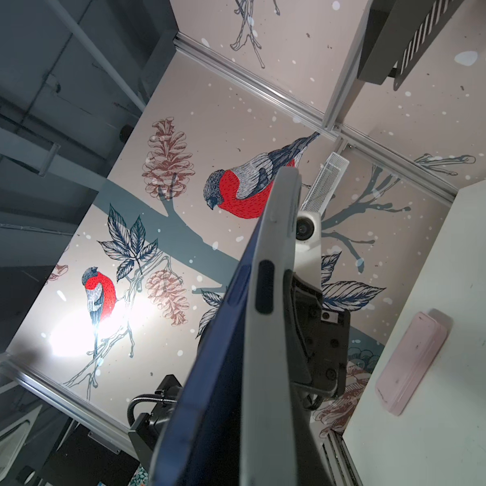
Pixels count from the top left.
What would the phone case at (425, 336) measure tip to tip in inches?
7.9 in.
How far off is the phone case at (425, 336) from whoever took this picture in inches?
22.0 in.
